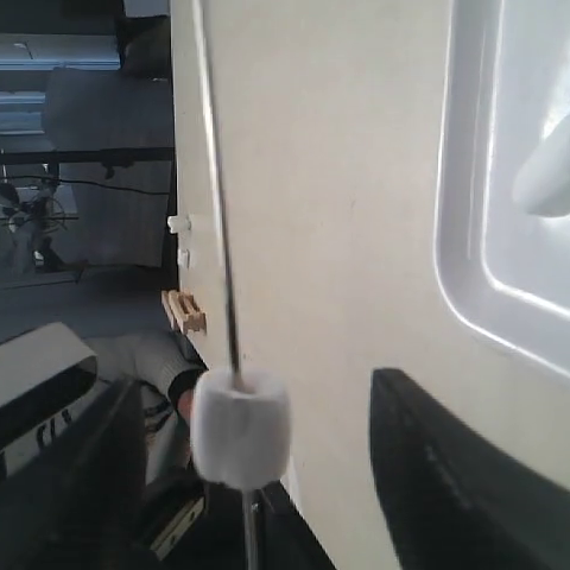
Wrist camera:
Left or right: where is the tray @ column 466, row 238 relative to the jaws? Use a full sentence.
In the photo, the tray @ column 466, row 238 is found to the right of the gripper.

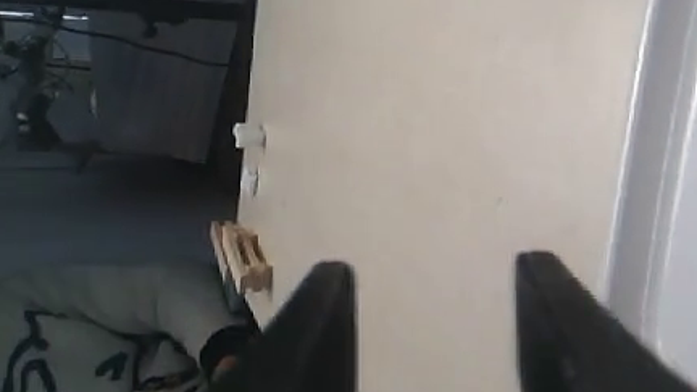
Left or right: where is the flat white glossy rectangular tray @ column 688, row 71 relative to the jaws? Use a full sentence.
In the photo, the flat white glossy rectangular tray @ column 688, row 71 is found to the right of the gripper.

